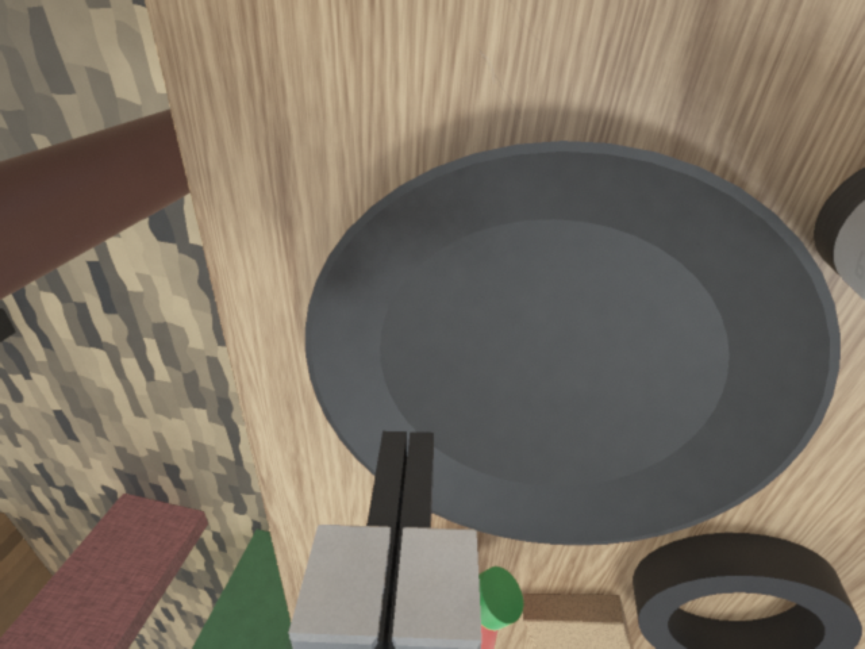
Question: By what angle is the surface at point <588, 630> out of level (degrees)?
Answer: 0

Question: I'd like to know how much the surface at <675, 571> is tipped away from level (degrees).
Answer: 90

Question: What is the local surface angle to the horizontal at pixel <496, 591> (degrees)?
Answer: 90

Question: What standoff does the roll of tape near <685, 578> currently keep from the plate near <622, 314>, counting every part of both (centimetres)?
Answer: 3

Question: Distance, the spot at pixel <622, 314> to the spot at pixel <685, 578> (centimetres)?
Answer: 16

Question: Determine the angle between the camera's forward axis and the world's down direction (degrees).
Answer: 36

